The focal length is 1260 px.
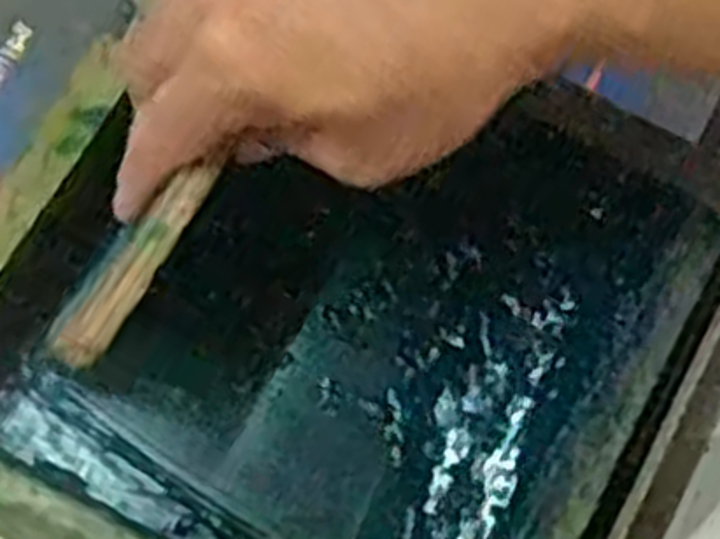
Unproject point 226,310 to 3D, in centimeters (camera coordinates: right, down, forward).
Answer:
(-5.3, 1.7, 51.2)

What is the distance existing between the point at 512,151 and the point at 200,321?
0.466ft

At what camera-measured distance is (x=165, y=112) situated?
393mm

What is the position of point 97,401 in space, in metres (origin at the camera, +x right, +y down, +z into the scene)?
(-0.103, 0.052, 0.500)

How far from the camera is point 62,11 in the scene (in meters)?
0.545

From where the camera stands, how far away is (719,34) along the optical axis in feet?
1.184

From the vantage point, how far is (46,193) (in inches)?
18.55

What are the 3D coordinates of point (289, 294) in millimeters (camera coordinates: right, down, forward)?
(-28, 10, 512)

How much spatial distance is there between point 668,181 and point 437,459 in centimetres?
14.0

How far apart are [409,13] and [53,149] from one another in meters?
0.172

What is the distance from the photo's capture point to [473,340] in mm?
498

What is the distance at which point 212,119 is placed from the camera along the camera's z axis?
38.6 cm

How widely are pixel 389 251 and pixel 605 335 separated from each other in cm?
9.3

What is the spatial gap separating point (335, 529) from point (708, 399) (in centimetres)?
16.1

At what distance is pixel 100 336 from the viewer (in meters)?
0.400

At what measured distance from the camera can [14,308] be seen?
0.499 meters

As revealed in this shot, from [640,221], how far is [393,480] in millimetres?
139

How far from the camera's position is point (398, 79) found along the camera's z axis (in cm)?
37.1
